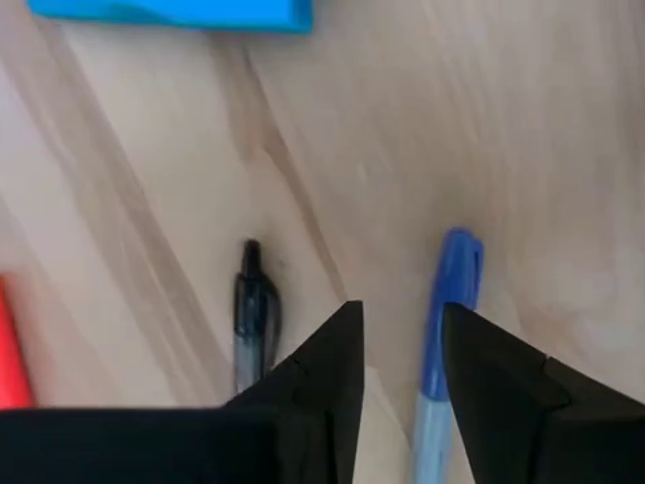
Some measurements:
**How far into the scene is the surface at [546, 50], counting from the camera in centimetres? A rough figure will do.**
~11 centimetres

**How far off is the surface at [333, 221] from whoever took this picture in centimetres? A rough figure will do.**
~13 centimetres

**Report the depth value at the surface at [332, 231]. In centimetres, please. A rough figure will do.**
~13 centimetres

